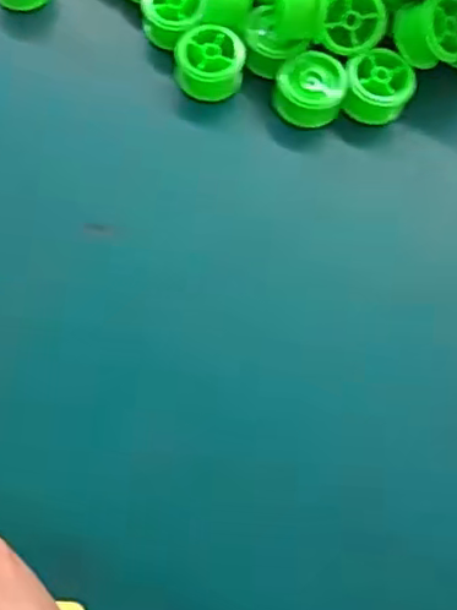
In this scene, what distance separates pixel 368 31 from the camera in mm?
387

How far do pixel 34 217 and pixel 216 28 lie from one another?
0.14m

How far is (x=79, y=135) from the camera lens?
0.40 m

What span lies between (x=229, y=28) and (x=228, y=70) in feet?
0.08

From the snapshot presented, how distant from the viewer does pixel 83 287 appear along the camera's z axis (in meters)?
0.38

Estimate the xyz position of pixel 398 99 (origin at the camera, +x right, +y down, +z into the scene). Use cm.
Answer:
(8.5, -10.3, 38.8)

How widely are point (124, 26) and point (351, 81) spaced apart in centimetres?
12.9

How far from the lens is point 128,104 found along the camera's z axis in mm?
404

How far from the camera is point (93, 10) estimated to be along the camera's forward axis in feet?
1.37

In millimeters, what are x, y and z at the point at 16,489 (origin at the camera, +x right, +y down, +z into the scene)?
(-100, 87, 361)

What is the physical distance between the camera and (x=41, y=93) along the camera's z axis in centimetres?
40.5

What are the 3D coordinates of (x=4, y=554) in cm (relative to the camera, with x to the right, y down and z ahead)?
(-7.9, 8.7, 26.9)

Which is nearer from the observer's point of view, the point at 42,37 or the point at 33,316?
the point at 33,316

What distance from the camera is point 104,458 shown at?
1.236 feet

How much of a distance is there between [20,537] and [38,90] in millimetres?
230

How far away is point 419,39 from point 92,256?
0.20 m

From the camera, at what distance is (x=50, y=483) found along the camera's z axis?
14.48 inches

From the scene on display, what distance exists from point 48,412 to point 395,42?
0.25 meters

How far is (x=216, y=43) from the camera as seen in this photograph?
0.39 metres
